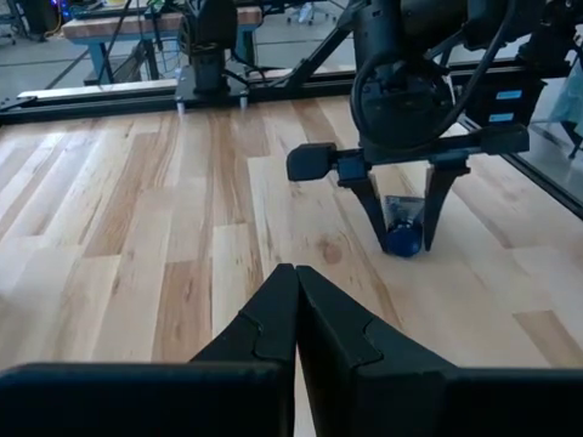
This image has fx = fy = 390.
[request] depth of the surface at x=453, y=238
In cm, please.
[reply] 38.3 centimeters
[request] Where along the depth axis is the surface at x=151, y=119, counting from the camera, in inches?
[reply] 25.0 inches
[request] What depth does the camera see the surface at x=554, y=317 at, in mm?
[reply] 306 millimeters
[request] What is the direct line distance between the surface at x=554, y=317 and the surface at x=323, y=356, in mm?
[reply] 302 millimeters
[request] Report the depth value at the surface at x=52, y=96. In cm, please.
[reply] 69.9 centimeters
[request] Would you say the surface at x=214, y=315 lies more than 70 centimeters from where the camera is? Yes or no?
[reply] no
